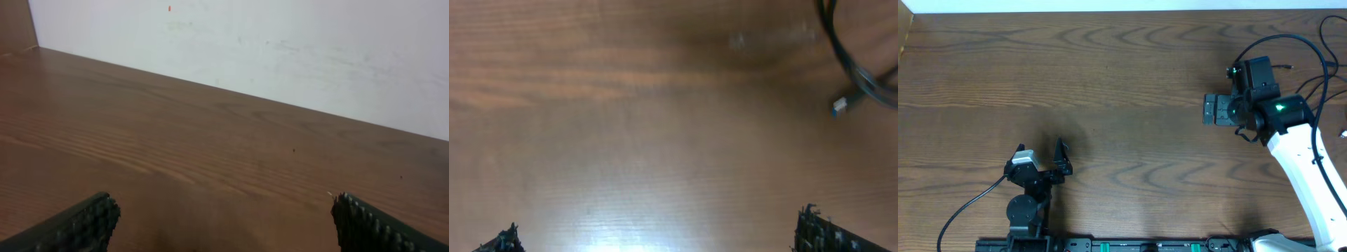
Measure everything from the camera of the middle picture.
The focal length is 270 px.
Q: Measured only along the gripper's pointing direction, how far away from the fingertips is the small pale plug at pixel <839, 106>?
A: 18.2 centimetres in the pointing direction.
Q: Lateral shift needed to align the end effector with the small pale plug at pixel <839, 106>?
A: Estimate: 18.0 centimetres right.
